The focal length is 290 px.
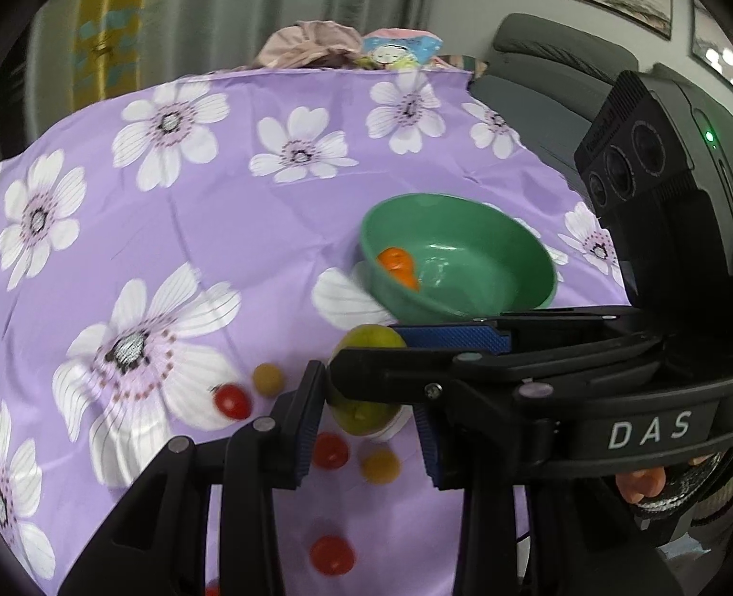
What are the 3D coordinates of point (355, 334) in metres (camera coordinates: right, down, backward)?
(-0.004, 0.015, -0.118)

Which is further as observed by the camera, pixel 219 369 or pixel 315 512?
pixel 219 369

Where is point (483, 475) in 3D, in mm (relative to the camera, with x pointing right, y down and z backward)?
(26, 39, -52)

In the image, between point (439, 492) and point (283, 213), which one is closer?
point (439, 492)

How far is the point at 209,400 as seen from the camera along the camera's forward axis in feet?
0.69

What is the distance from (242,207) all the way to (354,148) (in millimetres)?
367

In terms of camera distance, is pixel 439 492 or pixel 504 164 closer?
pixel 439 492

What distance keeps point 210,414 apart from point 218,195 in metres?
0.38

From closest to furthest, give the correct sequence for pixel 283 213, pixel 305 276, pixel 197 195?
1. pixel 305 276
2. pixel 283 213
3. pixel 197 195

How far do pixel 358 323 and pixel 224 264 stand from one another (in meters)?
0.18

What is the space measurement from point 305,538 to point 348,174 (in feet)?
1.86

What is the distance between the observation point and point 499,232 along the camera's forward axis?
0.34 metres

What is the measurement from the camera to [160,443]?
6.73 inches

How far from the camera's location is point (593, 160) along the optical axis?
91mm

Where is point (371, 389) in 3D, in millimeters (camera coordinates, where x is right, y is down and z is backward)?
(1, 28, -86)

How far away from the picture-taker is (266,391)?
214mm

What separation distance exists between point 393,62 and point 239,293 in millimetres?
688

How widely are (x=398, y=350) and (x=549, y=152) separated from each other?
0.82m

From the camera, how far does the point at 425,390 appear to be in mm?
74

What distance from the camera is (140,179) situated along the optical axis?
38.6cm

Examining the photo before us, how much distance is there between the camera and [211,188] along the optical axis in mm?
446

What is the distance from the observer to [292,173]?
517mm

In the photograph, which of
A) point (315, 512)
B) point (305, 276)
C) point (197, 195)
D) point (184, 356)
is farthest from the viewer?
point (197, 195)
